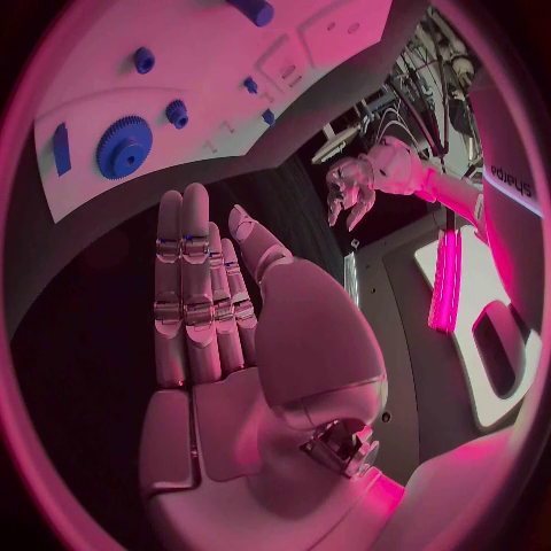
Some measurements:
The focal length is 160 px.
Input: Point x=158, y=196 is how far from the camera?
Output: About 0.24 m from the camera.
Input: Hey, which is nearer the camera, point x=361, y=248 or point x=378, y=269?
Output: It looks like point x=378, y=269 is nearer.
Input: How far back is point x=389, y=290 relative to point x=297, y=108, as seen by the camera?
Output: By about 1.52 m.
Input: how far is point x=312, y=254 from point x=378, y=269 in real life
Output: ~1.51 m
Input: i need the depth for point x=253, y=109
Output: It's 0.21 m away.
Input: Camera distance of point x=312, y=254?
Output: Its depth is about 1.62 m.
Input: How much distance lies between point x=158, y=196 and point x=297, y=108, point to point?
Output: It's about 0.35 m.
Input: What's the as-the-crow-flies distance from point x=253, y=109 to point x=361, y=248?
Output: Close to 3.46 m.
